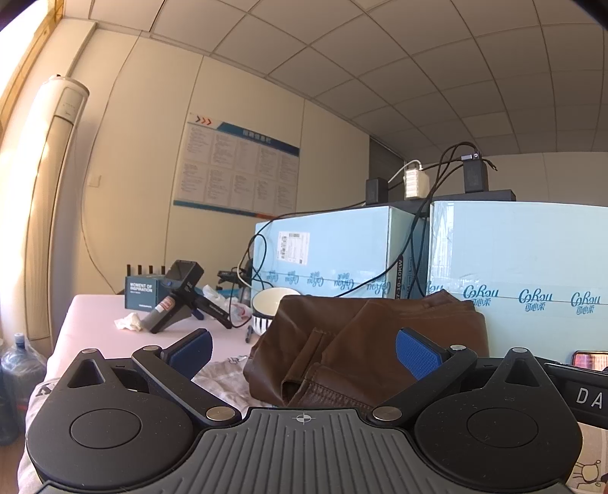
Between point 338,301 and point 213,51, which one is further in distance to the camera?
point 213,51

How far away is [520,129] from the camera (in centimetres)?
235.7

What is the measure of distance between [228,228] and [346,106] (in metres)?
1.857

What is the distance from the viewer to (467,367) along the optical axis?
2.87 inches

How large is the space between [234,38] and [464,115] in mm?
2445

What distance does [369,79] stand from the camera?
2.217 meters

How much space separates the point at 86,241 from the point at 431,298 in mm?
1983

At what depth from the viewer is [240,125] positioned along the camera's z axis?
2.211 meters

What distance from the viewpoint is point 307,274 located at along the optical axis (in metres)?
0.634

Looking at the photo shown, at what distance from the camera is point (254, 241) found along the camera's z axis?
0.830 meters

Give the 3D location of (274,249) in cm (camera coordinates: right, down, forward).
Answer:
(-8.2, -3.4, 73.9)

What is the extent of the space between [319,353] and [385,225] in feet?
0.866

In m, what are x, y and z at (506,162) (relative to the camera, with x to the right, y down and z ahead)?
(2.777, -1.393, 3.067)

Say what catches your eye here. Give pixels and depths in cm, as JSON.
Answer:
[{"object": "brown leather-like garment", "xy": [364, 342], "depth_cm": 30.0}]

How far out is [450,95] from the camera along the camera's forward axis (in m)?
2.200

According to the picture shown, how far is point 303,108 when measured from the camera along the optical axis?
8.710ft

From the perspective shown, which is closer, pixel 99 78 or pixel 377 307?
pixel 377 307

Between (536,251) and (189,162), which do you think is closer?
(536,251)
